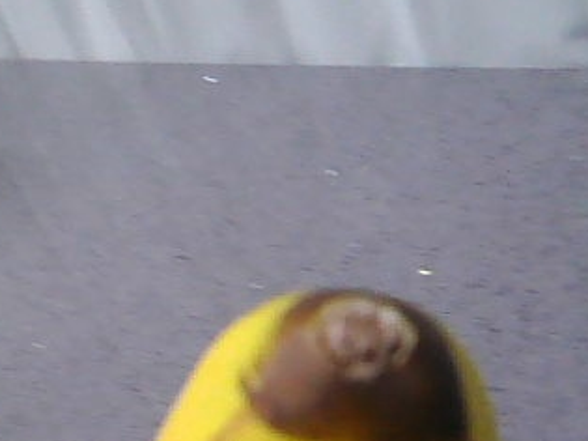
In this image, is the spot at x=430, y=99 over 10 inches away from the camera?
Answer: yes
Estimate depth: the spot at x=557, y=114.
Answer: Maybe 24.3 inches.
What distance is there between the spot at x=163, y=384 and the spot at x=557, y=114?
Answer: Around 12.3 inches.
If you measured straight from the spot at x=430, y=99 to the spot at x=165, y=21 with a ruler, what would you get?
Answer: Around 12.1 inches, point to point.
How far does the spot at x=391, y=440 lie from the point of view of this shot?
Answer: About 3.0 inches.
How much farther off is the spot at x=165, y=21 than the spot at x=378, y=161?
Answer: The gap is 9.3 inches.
camera to the spot at x=167, y=245 longer than camera to the spot at x=163, y=384?
Answer: yes
I want to know how far the spot at x=167, y=245 is from the spot at x=378, y=161.
Answer: 6.2 inches
